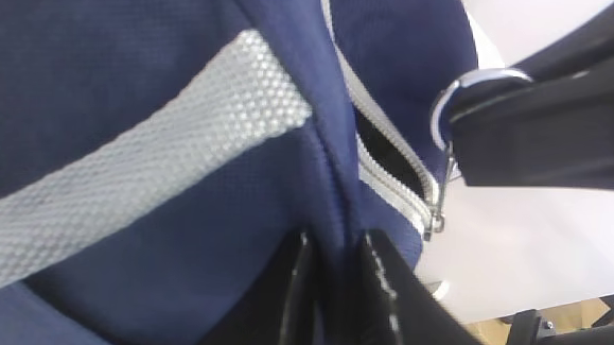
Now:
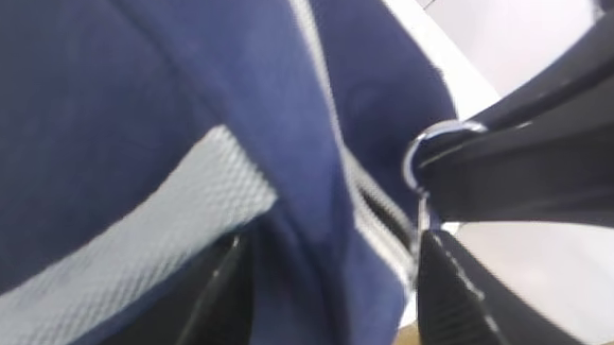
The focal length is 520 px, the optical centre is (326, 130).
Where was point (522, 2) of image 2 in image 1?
out of view
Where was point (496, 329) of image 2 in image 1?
on the gripper
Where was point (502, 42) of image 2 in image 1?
[501, 3]
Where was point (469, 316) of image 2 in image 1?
on the gripper
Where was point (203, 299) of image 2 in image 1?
on the gripper
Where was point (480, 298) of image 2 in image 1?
on the gripper
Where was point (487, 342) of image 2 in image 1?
on the gripper
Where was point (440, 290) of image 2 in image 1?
moved
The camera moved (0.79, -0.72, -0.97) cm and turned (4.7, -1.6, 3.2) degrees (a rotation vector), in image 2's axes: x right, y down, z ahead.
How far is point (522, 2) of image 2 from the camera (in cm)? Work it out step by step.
In image 1: out of view, so can't triangulate
Depth by eye ≈ 83.6 cm
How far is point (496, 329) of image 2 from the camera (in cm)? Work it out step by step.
In image 1: it moves with the camera, so can't triangulate
Depth by eye ≈ 8.4 cm
